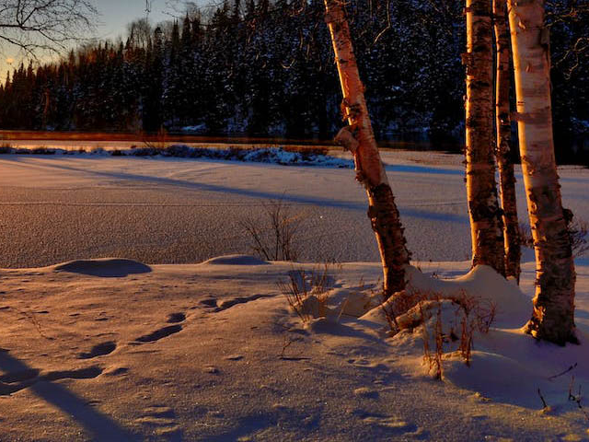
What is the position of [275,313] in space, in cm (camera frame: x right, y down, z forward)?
(-13, 63, 428)

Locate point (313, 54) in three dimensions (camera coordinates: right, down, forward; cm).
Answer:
(16, -154, 588)

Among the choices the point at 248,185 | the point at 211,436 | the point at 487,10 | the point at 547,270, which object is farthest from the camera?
the point at 248,185

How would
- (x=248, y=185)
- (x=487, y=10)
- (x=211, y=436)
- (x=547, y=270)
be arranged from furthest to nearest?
(x=248, y=185), (x=487, y=10), (x=547, y=270), (x=211, y=436)

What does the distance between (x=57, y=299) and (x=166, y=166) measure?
1587cm

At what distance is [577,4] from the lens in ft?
19.7

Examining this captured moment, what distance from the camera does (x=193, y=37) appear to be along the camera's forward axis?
5577 mm

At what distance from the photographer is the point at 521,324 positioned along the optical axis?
4329 mm

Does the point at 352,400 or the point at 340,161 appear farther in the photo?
the point at 340,161

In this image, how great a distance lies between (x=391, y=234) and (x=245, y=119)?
226 ft

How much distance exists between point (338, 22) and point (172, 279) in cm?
267

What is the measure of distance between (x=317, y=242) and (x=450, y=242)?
1.96m

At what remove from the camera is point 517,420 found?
2716mm

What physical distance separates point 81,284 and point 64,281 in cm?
25

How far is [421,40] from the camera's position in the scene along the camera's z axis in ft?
29.6

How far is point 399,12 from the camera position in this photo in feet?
17.6

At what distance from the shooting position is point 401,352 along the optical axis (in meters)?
3.50

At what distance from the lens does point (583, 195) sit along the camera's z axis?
47.5 feet

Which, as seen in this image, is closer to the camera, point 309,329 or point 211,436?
point 211,436

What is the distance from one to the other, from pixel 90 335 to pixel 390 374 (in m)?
1.81

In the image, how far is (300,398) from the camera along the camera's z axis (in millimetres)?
2836

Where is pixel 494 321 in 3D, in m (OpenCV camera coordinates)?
(1.30, 0.66, 4.28)

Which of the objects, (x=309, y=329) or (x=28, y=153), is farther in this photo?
(x=28, y=153)
